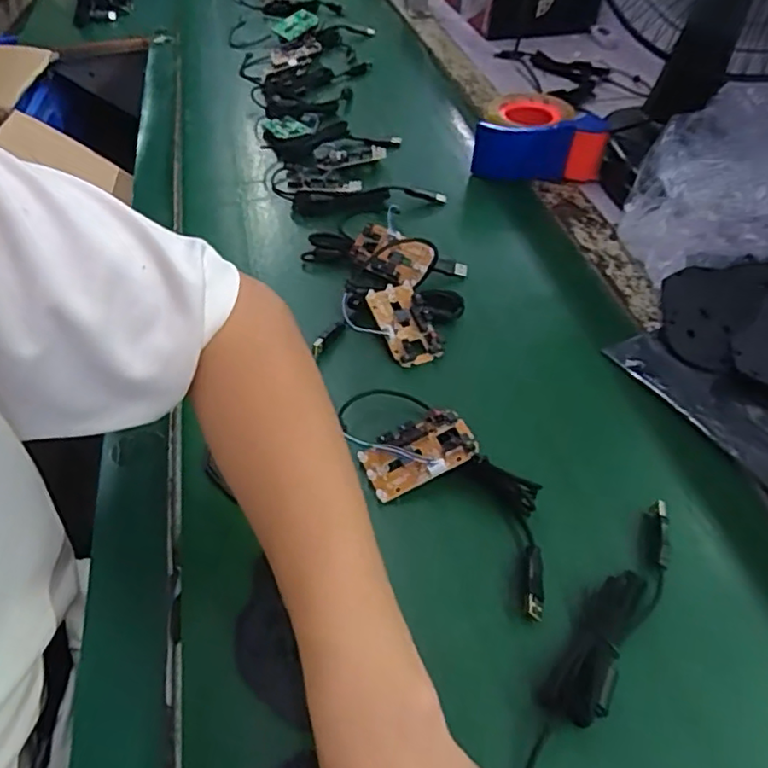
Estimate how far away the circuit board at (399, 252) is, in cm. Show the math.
Opposite edges: (353, 242), (431, 270)
Physical size ≈ 8.1 cm
Size in the image = √((431 - 353)² + (270 - 242)²) = 83 px
Focal length ≈ 620 px
Distance from the camera = focal length × physical size / size in the image = 620 × 8.1 / 83 = 60.5 cm
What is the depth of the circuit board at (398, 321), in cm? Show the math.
Opposite edges: (383, 288), (427, 364)
Physical size ≈ 7.7 cm
Size in the image = √((427 - 383)² + (364 - 288)²) = 88 px
Distance from the camera = focal length × physical size / size in the image = 620 × 7.7 / 88 = 54.2 cm
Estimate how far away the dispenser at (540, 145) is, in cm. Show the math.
Opposite edges: (473, 138), (608, 142)
Physical size ≈ 16.1 cm
Size in the image = √((608 - 473)² + (142 - 138)²) = 135 px
Distance from the camera = focal length × physical size / size in the image = 620 × 16.1 / 135 = 73.9 cm
